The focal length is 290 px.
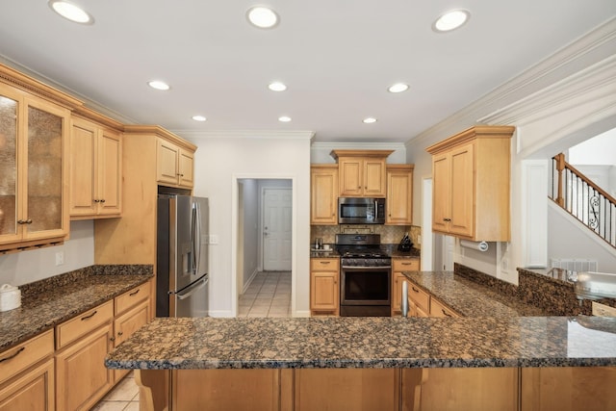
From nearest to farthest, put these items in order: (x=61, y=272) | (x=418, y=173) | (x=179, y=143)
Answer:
(x=61, y=272) < (x=179, y=143) < (x=418, y=173)

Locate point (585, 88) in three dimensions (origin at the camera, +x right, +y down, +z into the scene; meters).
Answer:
(1.66, -0.70, 1.71)

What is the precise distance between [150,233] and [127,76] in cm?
147

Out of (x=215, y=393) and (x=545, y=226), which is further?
(x=545, y=226)

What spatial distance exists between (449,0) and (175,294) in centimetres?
324

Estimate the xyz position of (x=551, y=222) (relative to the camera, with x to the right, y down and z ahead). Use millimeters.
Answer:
(2441, 174, 2877)

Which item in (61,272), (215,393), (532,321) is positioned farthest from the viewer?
(61,272)

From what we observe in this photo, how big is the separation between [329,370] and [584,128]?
208 centimetres

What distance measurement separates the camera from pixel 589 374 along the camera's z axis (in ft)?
3.51

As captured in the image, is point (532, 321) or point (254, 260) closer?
point (532, 321)

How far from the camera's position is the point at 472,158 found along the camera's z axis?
7.68 feet

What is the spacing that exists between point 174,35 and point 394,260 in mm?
3590

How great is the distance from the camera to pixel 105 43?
5.91 feet

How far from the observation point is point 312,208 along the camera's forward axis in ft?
14.3

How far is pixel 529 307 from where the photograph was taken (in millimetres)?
2004

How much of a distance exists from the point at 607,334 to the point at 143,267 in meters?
3.37

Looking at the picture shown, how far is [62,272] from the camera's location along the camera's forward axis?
2523 mm

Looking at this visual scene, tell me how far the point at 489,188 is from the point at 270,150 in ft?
8.79

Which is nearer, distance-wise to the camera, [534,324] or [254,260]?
[534,324]

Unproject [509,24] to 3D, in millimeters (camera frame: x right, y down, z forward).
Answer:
(1102, -988, 1564)

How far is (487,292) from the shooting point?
2.38m

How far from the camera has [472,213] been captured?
233 centimetres

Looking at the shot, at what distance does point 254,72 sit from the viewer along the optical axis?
7.16 feet
